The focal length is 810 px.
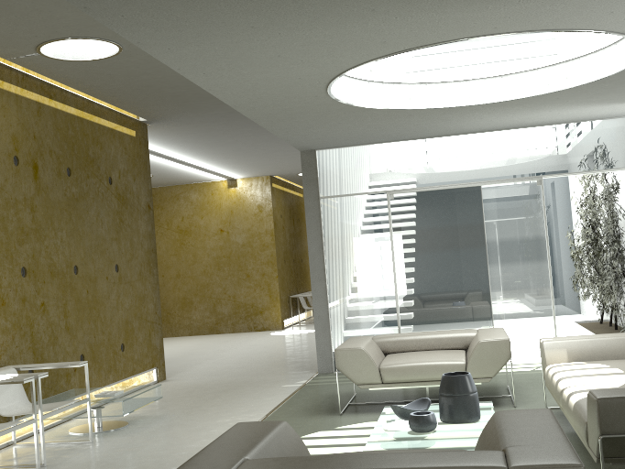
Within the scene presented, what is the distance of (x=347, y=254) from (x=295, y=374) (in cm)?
160

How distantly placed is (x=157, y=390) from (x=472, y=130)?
181 inches

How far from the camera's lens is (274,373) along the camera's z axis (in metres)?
10.1

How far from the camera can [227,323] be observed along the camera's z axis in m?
17.4

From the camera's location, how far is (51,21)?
20.1ft

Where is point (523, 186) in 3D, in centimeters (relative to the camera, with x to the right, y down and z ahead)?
(243, -55, 937)

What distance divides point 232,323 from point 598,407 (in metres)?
13.9

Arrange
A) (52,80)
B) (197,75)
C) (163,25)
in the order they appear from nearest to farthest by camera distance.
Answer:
1. (163,25)
2. (197,75)
3. (52,80)

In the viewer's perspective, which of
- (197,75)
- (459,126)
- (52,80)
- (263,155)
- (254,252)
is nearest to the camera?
(197,75)

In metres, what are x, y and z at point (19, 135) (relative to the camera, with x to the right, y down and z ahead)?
(-2.66, -0.90, 7.36)

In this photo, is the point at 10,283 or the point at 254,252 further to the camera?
the point at 254,252

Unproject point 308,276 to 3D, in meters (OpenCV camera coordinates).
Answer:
(-0.11, 1.06, 20.64)

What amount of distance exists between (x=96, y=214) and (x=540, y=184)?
4.99 meters

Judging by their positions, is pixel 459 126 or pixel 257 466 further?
pixel 459 126

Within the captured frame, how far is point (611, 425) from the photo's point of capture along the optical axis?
149 inches

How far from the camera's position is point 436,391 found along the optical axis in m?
7.80

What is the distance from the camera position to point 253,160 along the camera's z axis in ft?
48.7

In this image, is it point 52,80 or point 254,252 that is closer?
point 52,80

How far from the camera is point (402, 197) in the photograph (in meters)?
9.62

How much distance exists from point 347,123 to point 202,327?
33.4ft

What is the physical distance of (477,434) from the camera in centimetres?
491

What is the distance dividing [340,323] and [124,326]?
2536 millimetres

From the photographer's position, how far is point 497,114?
843cm
